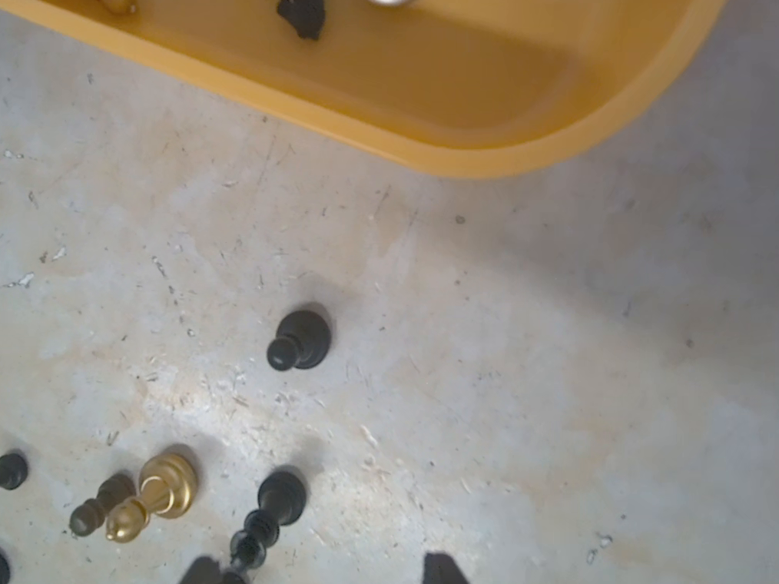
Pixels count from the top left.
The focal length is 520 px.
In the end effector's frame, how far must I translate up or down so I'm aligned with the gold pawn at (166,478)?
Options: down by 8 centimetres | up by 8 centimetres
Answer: down by 8 centimetres
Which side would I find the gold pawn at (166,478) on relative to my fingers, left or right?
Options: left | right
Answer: left
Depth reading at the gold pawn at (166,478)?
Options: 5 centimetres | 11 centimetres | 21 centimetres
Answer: 21 centimetres
